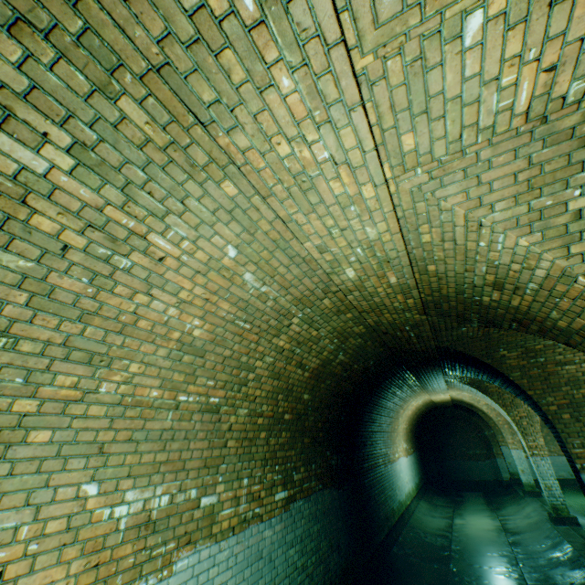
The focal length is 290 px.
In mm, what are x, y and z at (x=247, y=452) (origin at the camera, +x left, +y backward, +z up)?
(604, -3902, -2128)

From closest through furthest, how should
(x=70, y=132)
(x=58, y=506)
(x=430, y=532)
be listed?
1. (x=70, y=132)
2. (x=58, y=506)
3. (x=430, y=532)

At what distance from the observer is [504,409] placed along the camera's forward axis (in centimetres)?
1031

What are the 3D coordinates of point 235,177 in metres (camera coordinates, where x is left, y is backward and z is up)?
(0.40, -2.03, 0.80)

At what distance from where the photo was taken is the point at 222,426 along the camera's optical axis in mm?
3506

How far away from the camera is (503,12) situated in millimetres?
1344

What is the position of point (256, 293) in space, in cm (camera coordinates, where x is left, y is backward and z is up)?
(38, -308, -1)

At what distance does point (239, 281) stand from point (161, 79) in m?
1.67

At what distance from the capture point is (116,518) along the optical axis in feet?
7.74

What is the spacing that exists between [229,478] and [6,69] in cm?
398

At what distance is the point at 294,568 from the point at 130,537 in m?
3.09

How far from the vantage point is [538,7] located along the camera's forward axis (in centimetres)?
134

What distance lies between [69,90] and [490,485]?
2395 centimetres

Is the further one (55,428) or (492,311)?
(492,311)

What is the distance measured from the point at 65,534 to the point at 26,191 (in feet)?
7.53

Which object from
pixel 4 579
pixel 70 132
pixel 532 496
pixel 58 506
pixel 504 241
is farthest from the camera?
pixel 532 496

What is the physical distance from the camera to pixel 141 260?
2160 mm

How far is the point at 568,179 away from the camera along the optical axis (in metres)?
2.08

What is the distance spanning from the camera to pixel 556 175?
6.79 feet

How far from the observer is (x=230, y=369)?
135 inches

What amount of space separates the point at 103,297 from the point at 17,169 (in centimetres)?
91

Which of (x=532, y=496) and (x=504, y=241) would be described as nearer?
(x=504, y=241)

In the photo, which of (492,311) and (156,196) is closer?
(156,196)
